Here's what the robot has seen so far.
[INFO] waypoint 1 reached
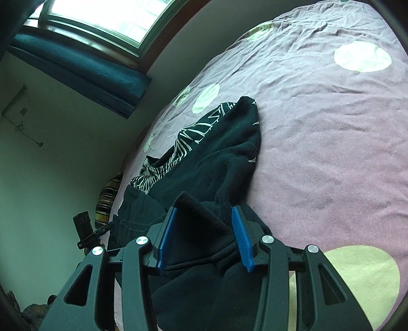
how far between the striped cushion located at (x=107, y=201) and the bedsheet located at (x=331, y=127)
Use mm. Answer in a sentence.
I get 1066 millimeters.
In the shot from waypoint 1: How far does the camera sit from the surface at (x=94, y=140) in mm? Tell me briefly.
Maybe 1146 millimeters.
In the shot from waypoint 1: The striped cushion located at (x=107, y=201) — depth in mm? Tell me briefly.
About 837 millimeters.
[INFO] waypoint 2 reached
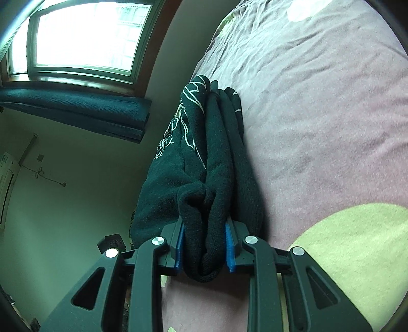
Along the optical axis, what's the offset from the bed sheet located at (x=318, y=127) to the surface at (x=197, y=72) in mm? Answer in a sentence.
That's about 418 millimeters.
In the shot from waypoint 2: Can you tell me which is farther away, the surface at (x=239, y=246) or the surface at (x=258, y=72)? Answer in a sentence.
The surface at (x=258, y=72) is further.
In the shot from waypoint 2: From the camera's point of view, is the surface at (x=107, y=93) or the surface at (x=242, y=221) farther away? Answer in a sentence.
The surface at (x=107, y=93) is more distant.
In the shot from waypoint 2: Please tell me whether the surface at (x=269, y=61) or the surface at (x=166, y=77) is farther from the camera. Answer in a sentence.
The more distant is the surface at (x=166, y=77).
